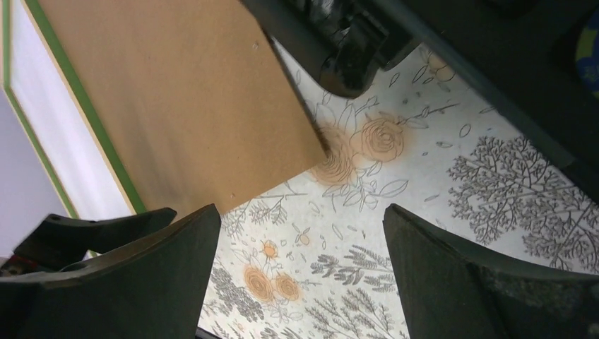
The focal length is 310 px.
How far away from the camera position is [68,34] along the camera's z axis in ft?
1.27

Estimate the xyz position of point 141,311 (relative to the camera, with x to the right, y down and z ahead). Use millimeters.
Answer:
(-42, 36, 79)

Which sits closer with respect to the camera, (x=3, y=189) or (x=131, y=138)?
(x=131, y=138)

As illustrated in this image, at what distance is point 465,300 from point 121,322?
0.270 ft

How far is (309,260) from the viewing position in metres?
0.25

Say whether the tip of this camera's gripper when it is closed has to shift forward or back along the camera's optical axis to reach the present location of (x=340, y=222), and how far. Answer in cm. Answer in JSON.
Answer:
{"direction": "forward", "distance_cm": 6.8}

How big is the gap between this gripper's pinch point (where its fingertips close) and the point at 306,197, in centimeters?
8.0

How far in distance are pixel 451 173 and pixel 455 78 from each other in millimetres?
49

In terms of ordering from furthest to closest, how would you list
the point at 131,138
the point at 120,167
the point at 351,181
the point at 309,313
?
1. the point at 120,167
2. the point at 131,138
3. the point at 309,313
4. the point at 351,181

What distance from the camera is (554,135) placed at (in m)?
0.09

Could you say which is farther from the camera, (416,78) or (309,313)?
(309,313)

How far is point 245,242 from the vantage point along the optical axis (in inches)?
11.71

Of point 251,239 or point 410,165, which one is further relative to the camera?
point 251,239

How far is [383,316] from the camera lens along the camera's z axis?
0.22m

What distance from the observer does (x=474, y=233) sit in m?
0.16

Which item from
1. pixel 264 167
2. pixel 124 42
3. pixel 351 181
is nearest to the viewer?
pixel 351 181

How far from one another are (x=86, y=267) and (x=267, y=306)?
262mm

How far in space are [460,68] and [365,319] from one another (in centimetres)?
20.0

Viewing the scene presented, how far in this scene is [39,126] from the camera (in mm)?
603

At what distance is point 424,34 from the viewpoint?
0.327ft

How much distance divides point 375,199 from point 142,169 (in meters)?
0.31

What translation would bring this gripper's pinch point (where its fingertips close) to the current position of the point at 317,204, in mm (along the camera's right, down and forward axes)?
(12, 5, 76)

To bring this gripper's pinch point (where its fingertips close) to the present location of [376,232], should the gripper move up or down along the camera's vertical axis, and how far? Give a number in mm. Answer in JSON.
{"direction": "down", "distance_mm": 21}

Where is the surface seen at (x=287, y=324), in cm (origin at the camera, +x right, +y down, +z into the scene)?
(-1.4, 14.9, 29.9)

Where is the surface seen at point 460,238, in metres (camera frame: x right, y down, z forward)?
(0.051, 0.021, 0.098)

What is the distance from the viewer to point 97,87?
1.257ft
